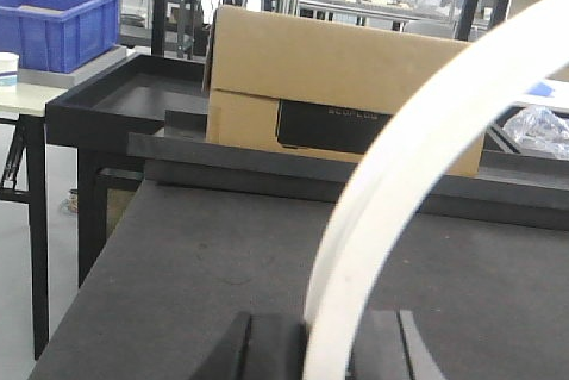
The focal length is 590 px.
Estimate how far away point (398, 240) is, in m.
0.899
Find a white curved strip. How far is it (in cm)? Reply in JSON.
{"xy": [473, 89], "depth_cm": 9.3}
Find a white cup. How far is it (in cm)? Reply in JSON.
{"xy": [1, 63], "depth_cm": 133.3}
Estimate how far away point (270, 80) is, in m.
0.919
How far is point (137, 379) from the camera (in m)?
0.561
